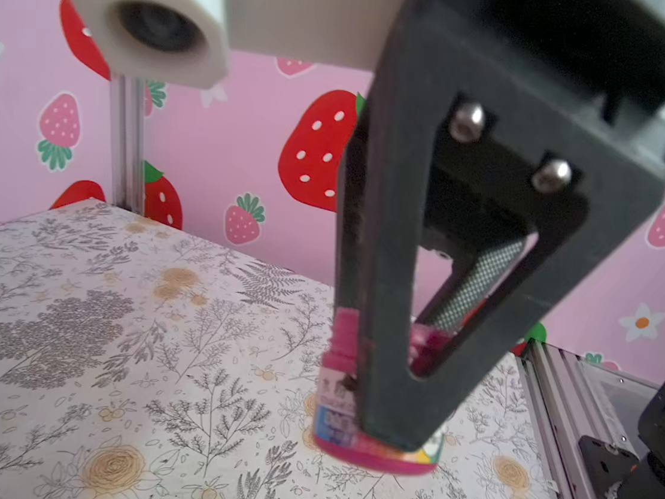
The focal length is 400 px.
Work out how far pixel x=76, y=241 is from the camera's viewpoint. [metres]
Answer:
0.548 m
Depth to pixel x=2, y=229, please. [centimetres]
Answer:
53.6 cm
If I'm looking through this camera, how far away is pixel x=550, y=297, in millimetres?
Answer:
84 mm
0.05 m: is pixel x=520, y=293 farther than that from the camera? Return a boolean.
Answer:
True
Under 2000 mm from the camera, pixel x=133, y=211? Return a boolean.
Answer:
True
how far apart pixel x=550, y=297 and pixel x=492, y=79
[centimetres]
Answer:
4.4 cm
